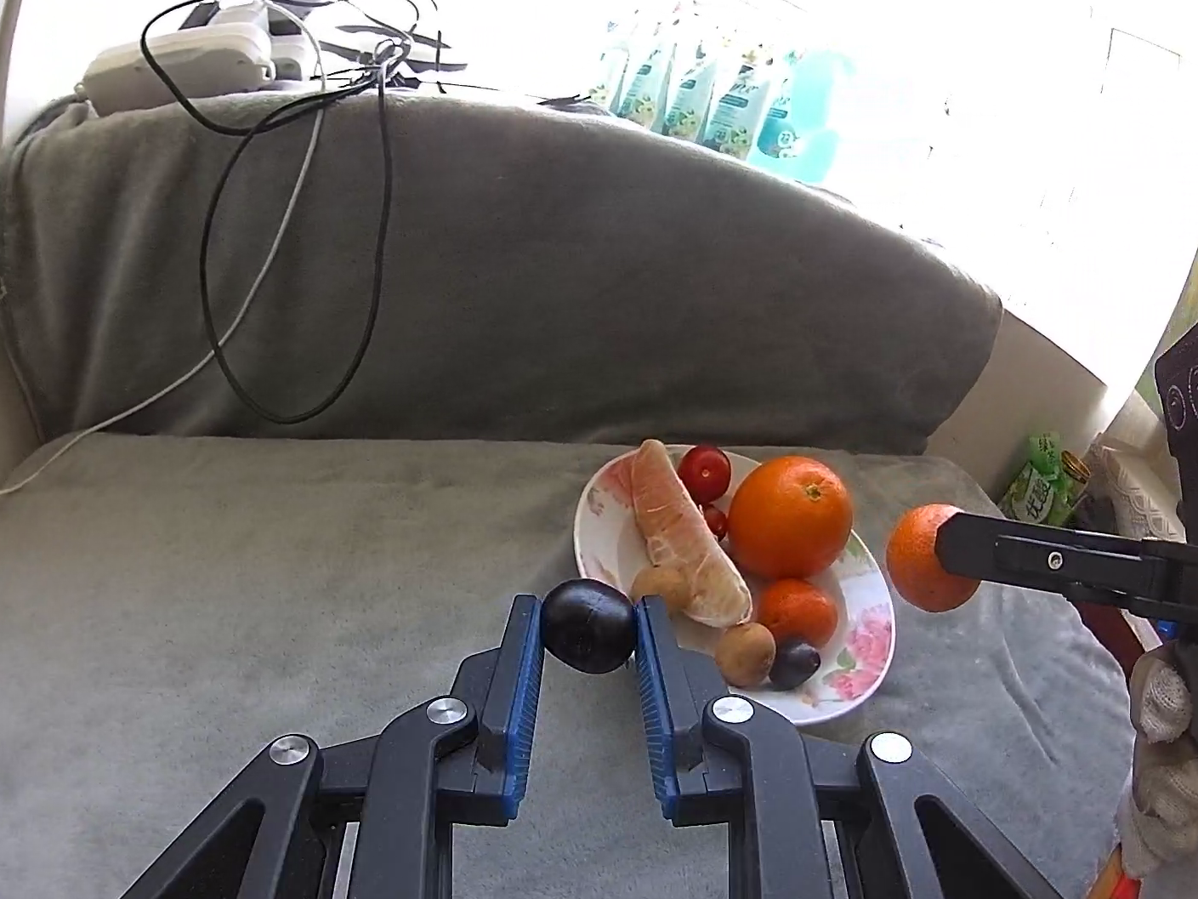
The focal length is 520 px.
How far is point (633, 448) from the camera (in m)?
0.351
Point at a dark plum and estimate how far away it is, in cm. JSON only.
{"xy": [587, 623], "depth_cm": 11.4}
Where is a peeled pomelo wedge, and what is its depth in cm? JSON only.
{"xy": [685, 545], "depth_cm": 24.8}
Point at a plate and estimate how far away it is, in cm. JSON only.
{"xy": [868, 647], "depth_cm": 22.7}
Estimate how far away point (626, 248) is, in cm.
28.0
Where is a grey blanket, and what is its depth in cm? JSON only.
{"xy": [260, 592], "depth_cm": 19.5}
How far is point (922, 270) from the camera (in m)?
0.343
